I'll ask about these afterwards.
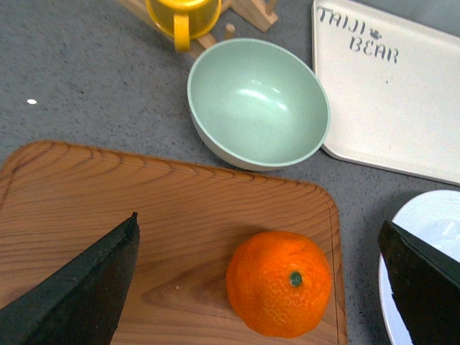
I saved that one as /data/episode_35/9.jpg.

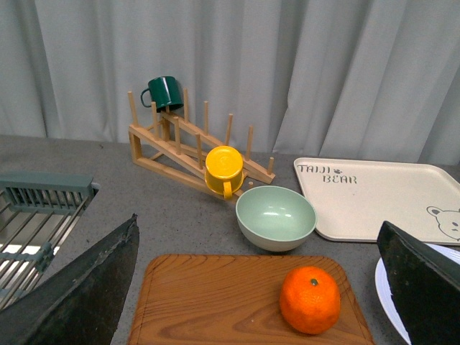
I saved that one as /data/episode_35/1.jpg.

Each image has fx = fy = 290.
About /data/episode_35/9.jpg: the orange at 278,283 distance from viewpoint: 179 mm
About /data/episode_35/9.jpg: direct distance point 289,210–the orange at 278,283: 106 mm
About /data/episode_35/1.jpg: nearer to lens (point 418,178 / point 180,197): point 180,197
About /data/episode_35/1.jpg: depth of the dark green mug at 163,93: 659 mm
